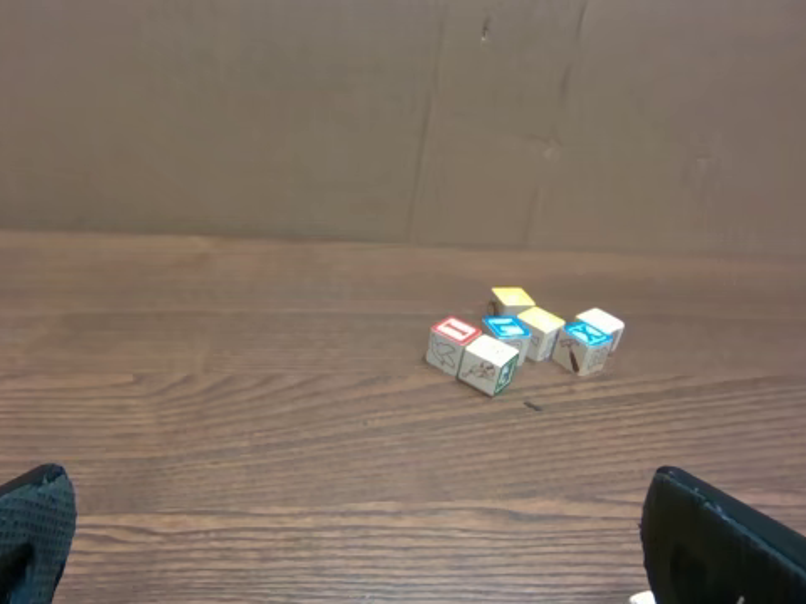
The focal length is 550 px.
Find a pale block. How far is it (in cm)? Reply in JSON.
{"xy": [487, 368], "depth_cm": 39.4}
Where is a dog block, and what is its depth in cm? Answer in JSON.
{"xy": [585, 343], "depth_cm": 42.4}
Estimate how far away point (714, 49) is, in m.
0.575
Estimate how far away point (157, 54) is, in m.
0.523
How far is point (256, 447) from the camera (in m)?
0.337
